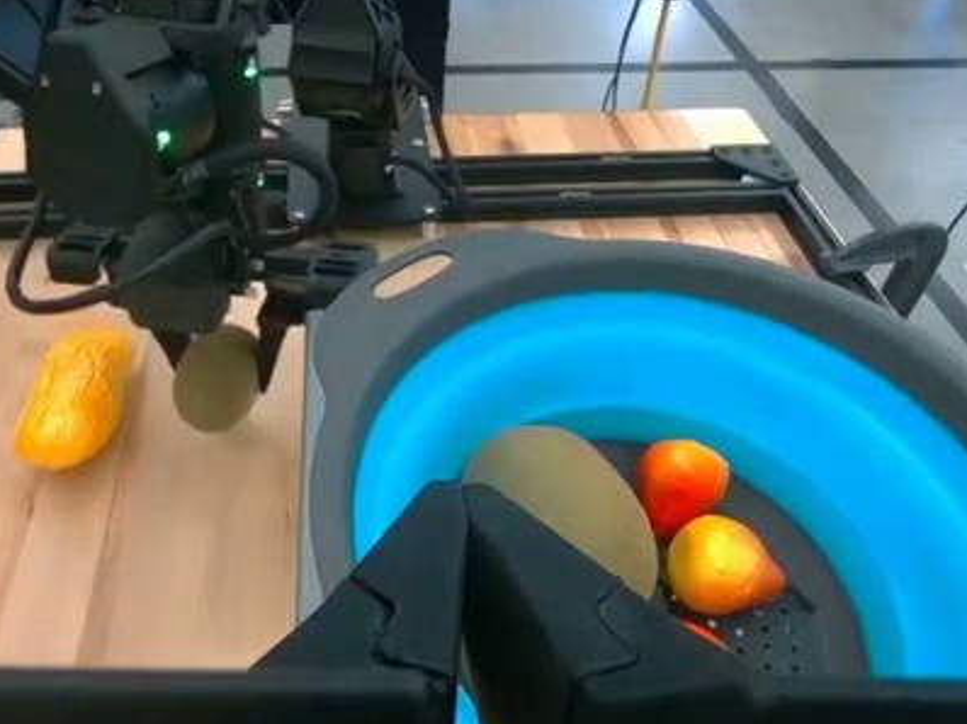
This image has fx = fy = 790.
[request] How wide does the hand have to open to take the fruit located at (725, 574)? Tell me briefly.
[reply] Looks like 3.3 centimetres.
